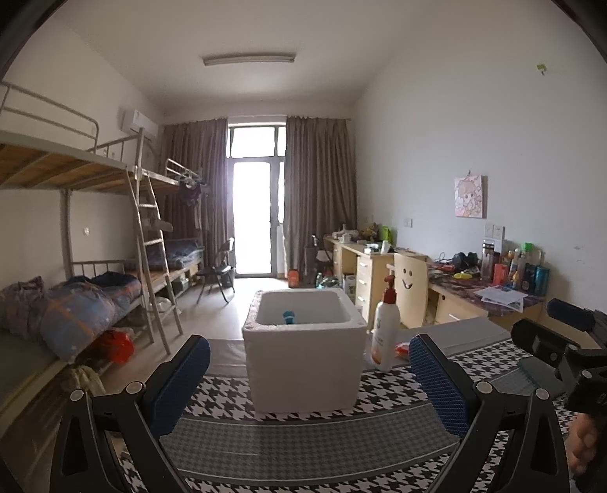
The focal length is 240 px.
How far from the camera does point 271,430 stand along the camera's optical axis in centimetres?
28.7

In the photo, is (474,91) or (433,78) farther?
(433,78)

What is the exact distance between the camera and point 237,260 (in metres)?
4.057

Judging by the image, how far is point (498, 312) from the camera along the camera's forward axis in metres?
0.683

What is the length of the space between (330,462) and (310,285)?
3383 millimetres

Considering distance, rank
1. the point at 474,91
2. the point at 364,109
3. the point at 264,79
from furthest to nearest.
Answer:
the point at 364,109 > the point at 264,79 > the point at 474,91

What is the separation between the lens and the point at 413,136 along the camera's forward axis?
7.014 ft

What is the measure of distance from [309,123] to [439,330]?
4.037m

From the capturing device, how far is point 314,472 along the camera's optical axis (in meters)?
0.208

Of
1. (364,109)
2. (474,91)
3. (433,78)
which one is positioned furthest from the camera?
(364,109)

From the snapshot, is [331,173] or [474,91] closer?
[474,91]

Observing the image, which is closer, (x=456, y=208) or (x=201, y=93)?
(x=456, y=208)

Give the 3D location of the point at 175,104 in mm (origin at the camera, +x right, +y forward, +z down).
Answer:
(-2256, 3278, -2561)

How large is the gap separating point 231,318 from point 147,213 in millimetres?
1400

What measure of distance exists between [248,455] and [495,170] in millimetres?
1822

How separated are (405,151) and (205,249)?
128.05 inches

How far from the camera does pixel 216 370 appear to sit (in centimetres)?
43.9

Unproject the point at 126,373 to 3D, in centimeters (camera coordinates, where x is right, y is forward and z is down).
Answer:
(-131.9, 122.6, 89.6)

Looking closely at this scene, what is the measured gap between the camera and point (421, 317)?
1.170 m

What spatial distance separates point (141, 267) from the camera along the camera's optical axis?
1.679 m

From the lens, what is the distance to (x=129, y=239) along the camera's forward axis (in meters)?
2.884

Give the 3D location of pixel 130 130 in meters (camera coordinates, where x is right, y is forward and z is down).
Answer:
(-2.438, 2.461, -1.699)

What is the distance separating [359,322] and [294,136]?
4.034 meters
